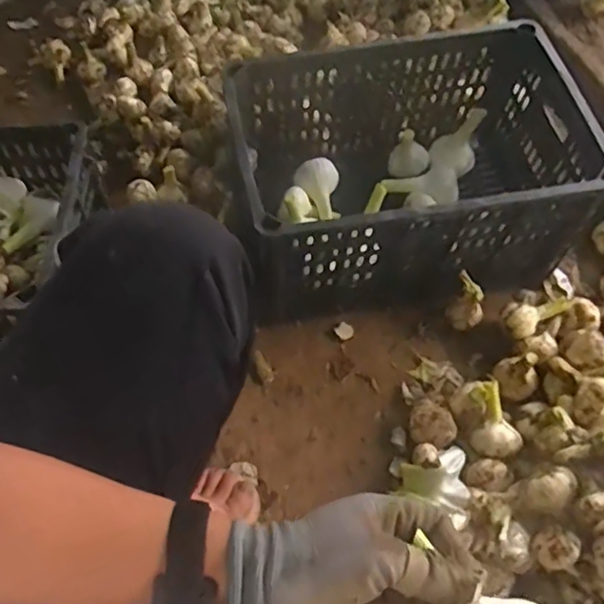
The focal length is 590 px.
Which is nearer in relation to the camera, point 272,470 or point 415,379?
point 272,470

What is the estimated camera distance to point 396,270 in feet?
2.777

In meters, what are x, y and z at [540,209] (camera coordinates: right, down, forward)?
(0.294, -0.113, 0.777)

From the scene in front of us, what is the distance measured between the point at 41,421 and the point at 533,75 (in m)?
0.834

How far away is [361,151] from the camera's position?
103.7 cm

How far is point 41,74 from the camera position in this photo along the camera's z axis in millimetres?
1234

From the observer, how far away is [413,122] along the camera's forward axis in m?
1.006

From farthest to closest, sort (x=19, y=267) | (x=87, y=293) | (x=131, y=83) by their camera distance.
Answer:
(x=131, y=83), (x=19, y=267), (x=87, y=293)

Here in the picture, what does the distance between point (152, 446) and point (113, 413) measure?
0.036m

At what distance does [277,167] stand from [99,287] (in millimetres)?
681

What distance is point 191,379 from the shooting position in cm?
41.5

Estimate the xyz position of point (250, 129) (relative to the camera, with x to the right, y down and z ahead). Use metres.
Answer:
(-0.085, -0.276, 0.961)

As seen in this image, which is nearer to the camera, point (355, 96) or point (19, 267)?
point (19, 267)

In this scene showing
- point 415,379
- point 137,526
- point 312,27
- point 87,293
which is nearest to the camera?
point 137,526

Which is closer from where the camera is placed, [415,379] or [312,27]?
[415,379]

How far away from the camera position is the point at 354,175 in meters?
1.076

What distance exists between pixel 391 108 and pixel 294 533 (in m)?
0.790

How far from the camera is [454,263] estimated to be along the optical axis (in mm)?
860

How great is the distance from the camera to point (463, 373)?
2.817 ft

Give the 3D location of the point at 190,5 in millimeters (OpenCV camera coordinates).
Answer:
(-248, -646, 1308)

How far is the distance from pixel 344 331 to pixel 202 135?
0.432 meters

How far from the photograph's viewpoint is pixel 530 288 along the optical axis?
927 mm

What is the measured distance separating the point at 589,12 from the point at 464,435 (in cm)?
81.9
